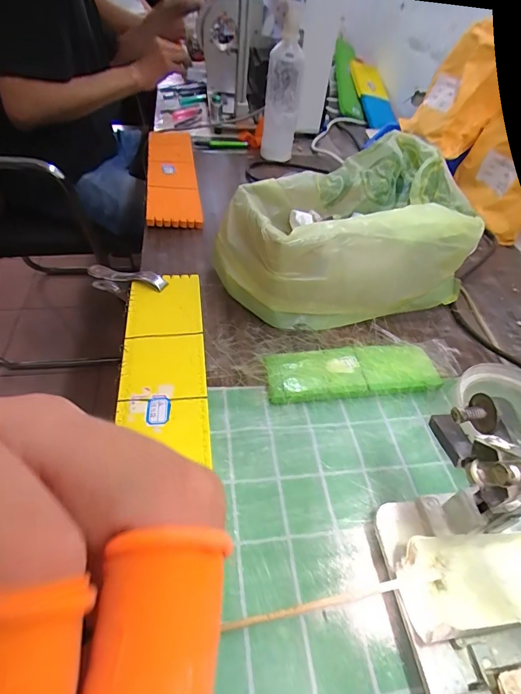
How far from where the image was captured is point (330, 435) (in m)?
0.355

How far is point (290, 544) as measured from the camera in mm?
289

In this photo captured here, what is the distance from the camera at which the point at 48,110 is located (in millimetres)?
783

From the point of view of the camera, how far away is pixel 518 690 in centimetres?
13.5

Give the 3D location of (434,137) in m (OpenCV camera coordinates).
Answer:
(0.295, -0.357, 0.650)

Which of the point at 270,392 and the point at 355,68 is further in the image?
the point at 355,68

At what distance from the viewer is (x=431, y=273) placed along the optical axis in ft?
1.441

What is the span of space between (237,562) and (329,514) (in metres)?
0.081

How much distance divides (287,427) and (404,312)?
236 mm

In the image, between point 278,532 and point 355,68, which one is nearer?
point 278,532

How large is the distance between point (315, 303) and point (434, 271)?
0.144m

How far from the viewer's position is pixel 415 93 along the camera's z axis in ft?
2.954

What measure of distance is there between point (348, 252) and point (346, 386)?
13.9 centimetres

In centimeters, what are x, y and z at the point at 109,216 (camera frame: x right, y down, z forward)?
(-36.5, -31.4, 92.3)

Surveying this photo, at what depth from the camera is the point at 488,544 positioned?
27.8 cm

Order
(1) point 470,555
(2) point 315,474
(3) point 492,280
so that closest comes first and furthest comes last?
(1) point 470,555
(2) point 315,474
(3) point 492,280

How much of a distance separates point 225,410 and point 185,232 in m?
0.323

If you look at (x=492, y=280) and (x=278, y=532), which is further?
(x=492, y=280)

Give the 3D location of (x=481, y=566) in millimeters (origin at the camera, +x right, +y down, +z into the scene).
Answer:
(154, 154, 267)

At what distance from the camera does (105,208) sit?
90.7 cm

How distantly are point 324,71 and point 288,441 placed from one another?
729 mm

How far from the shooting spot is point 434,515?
28.4 centimetres

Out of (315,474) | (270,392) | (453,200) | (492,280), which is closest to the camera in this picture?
(315,474)
